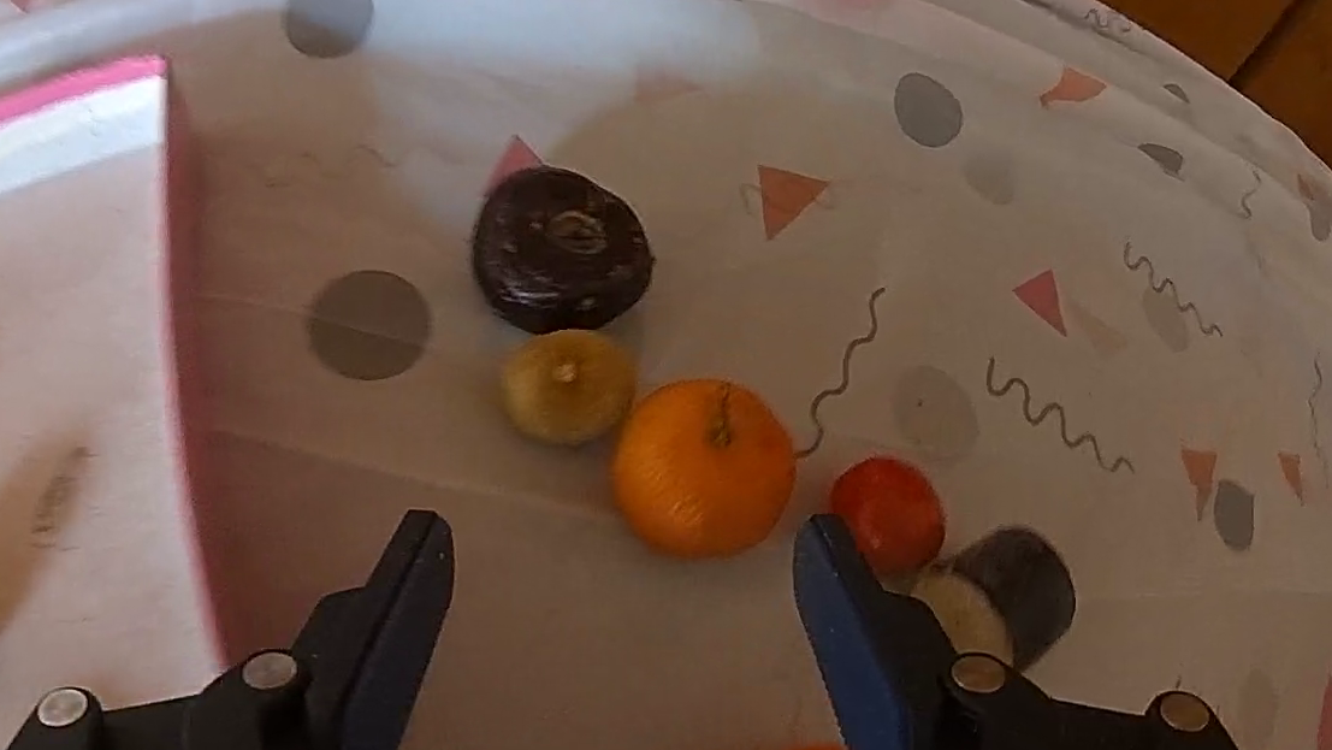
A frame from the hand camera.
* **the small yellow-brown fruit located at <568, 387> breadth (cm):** 3.0
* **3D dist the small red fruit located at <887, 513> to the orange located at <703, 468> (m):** 0.050
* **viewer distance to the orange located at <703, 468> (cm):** 14.5
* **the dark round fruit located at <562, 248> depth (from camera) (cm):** 17.6
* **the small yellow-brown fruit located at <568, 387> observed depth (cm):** 15.9
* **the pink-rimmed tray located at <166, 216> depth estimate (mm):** 145
